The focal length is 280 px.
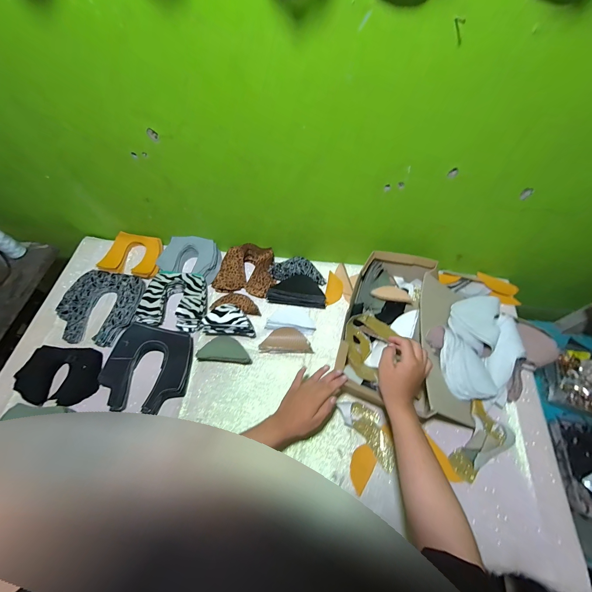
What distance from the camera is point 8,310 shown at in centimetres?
72.0

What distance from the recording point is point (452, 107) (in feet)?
1.391

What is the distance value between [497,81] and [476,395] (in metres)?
0.532

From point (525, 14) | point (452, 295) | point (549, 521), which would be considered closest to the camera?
point (525, 14)

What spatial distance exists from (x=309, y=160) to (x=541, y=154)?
1.268ft

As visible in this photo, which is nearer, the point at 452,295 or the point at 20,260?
the point at 452,295

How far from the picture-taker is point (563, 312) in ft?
2.661

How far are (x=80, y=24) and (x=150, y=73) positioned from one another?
0.092 meters

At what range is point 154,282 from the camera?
2.352 feet

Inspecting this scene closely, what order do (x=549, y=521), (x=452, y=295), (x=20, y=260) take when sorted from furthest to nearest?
(x=20, y=260)
(x=452, y=295)
(x=549, y=521)

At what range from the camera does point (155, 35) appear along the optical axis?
1.334 ft

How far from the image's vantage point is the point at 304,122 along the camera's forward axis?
0.476m

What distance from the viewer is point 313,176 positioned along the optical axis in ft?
1.862

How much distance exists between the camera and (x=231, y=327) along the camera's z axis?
0.652 meters

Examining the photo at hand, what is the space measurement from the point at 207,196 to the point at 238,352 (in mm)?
363

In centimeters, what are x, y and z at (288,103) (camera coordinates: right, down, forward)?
(-1.1, -30.8, 45.3)

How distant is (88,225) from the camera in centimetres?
80.3

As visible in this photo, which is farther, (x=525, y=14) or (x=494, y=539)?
(x=494, y=539)

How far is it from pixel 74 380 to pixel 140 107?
574mm

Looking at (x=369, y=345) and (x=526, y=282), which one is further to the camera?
(x=526, y=282)

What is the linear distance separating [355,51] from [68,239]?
0.893 m

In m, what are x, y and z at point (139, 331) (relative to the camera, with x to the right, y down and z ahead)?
(-0.371, 0.083, 0.670)

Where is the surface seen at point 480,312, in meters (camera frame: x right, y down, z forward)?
(0.434, 0.039, 0.666)
